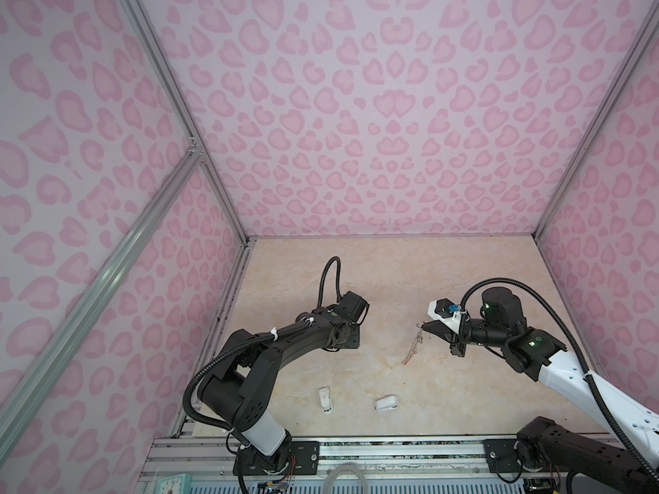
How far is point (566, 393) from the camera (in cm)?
51.7
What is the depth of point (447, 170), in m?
1.040
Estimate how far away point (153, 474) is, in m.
0.737
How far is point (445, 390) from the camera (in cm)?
85.6
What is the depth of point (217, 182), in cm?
103.8
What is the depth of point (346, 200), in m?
1.134
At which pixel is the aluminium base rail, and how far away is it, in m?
(384, 454), 0.763 m
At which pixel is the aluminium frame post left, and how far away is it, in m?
(242, 227), 1.213 m
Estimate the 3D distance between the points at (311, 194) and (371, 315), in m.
0.483
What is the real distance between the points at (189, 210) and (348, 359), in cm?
66.0
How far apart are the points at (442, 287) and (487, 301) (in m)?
0.473
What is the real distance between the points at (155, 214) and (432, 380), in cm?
83.3
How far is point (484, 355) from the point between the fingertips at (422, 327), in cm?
14.9
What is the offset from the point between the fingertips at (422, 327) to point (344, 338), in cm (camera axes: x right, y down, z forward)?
-18.5, 1.9, -3.2
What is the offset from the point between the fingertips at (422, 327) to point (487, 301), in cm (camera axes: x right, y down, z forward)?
10.4, -7.8, -14.0
